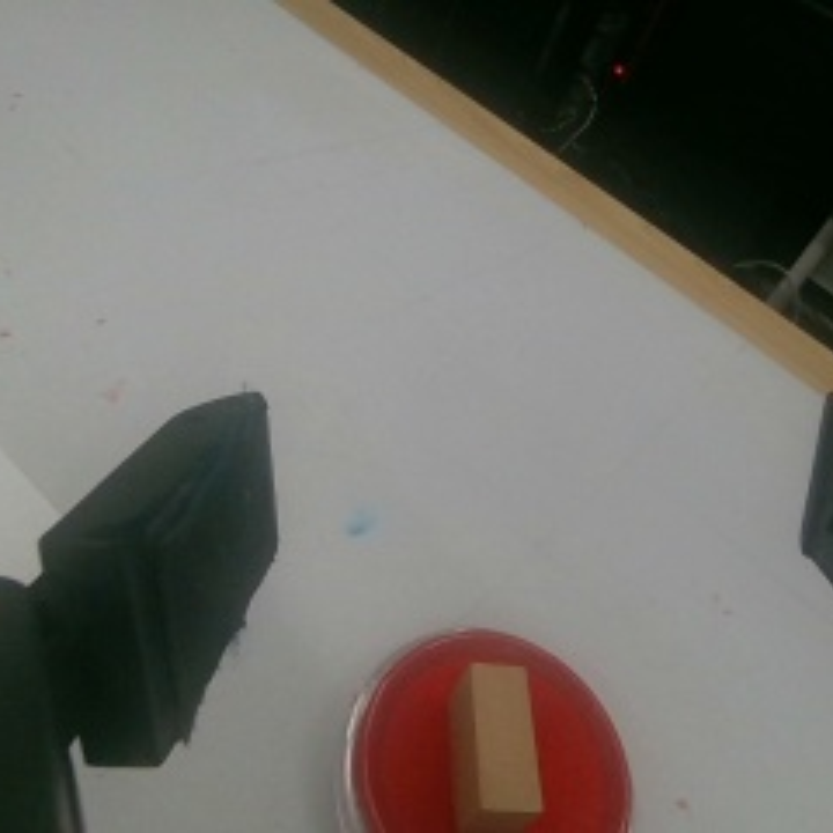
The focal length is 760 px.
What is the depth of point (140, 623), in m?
0.07
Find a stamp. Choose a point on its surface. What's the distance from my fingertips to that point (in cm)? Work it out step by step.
Where the fingertips would meet: pixel (540, 474), depth ≈ 11.2 cm
Stamp: pixel (494, 737), depth ≈ 17.6 cm
Forward = object depth − fingertip depth = 17.6 − 11.2 = 6.4 cm
Right of the fingertips ≈ -0.5 cm
Down from the fingertips ≈ 6.7 cm
Distance = √(forward² + right² + down²) = √(6.4² + (-0.5)² + 6.7²) = 9.3 cm
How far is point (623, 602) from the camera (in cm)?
26.7
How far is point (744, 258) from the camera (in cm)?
168.7
